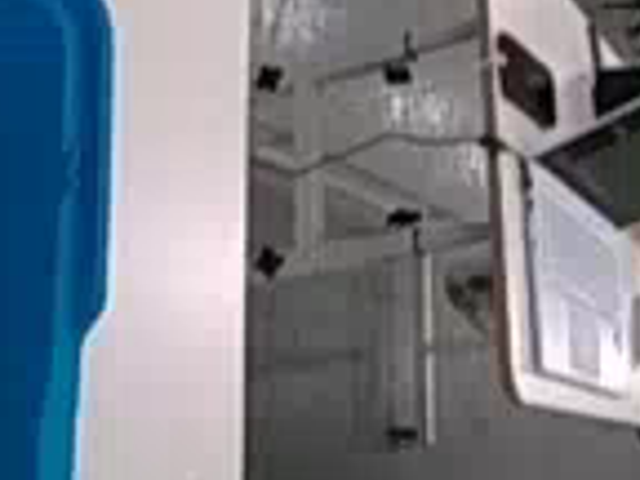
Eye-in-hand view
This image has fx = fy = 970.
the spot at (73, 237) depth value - 31 cm.
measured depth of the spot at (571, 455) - 329 cm.
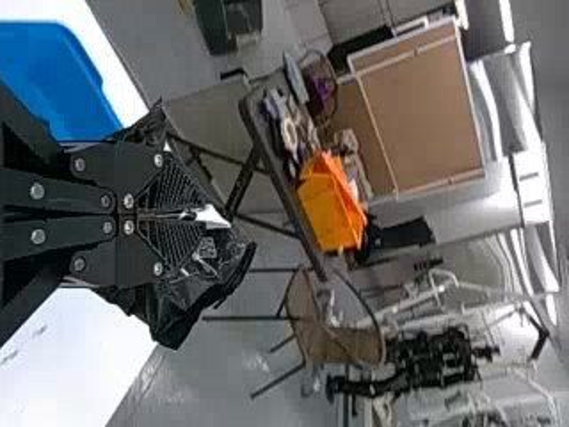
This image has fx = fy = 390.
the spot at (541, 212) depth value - 430 cm.
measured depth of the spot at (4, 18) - 52 cm.
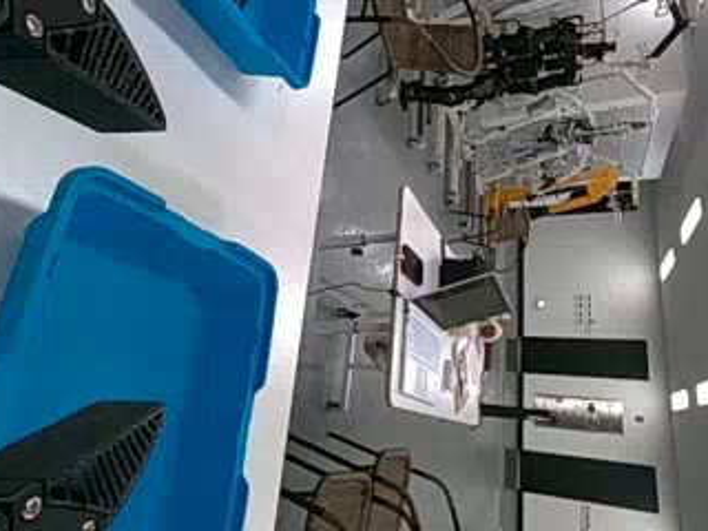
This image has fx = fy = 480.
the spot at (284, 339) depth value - 63 cm.
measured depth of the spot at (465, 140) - 498 cm.
